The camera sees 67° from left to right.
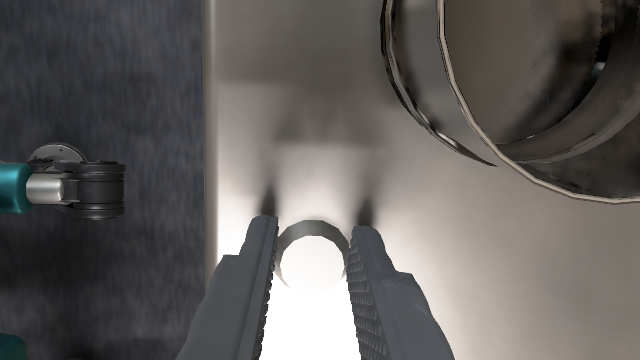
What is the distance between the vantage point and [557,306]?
0.224 metres

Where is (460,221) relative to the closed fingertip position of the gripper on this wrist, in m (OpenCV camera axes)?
(0.065, -0.010, 0.006)

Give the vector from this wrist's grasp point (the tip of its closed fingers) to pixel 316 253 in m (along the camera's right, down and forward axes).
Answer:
(0.002, 0.002, -0.004)

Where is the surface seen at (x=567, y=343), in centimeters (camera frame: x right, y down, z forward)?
(11.6, 7.7, 22.8)

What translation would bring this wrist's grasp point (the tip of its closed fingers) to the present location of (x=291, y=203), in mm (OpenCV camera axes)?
(-9, -19, 1)

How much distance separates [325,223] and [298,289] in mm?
30

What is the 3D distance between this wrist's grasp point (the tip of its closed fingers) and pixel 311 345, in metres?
0.049

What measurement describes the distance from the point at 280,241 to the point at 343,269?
0.029 metres

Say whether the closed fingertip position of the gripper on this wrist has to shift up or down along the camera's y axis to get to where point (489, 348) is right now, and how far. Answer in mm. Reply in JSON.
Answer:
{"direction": "down", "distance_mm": 50}

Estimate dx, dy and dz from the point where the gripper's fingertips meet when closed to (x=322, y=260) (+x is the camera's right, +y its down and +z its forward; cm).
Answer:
(0.4, 0.5, -0.3)

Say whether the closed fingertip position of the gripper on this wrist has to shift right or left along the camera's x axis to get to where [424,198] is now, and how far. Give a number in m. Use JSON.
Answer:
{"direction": "right", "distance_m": 0.048}

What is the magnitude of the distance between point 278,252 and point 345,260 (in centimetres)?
2.9

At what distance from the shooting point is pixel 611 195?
12.6 cm

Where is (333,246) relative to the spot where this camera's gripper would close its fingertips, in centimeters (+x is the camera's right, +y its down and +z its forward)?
(0.9, -0.1, -0.4)

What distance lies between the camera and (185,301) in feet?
2.753

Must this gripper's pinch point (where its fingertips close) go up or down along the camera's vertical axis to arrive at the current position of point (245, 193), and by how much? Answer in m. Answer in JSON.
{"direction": "up", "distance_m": 0.023}

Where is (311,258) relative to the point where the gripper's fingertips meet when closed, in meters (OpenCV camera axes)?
(-0.001, 0.004, -0.004)

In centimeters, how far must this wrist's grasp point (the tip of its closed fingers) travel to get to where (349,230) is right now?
1.8

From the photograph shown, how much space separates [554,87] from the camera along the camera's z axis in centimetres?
20.1

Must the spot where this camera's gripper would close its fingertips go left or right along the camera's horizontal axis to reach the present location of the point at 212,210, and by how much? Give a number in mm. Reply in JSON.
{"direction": "left", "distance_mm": 43}
